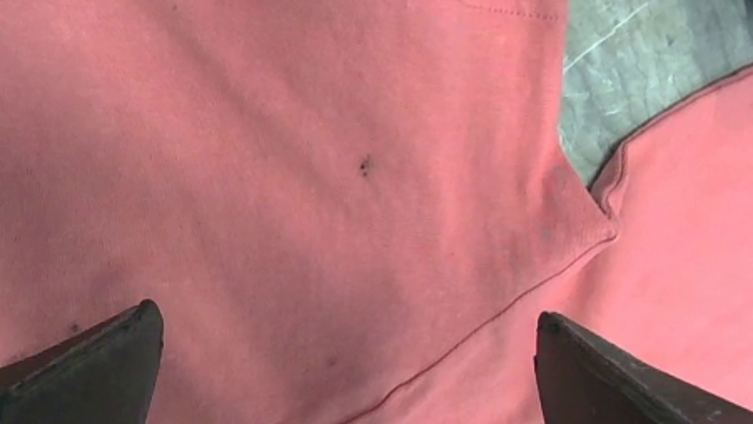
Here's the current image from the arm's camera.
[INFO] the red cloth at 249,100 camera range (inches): 7
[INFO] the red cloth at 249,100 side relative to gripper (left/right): left
